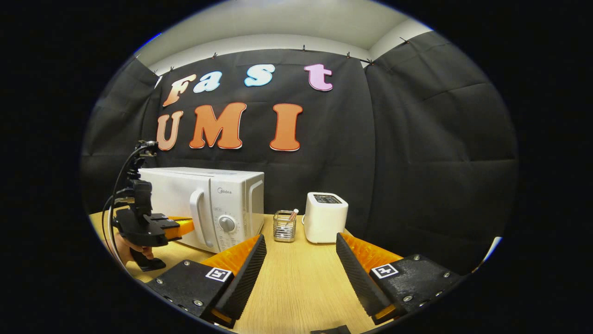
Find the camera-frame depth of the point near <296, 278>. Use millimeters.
253

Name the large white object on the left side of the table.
A microwave oven

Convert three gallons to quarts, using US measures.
Three US gallons is equal to 12 quarts.

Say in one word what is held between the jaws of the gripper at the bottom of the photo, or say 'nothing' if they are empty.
Nothing

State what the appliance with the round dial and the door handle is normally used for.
It is normally used for heating or cooking food.

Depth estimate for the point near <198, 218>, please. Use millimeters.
249

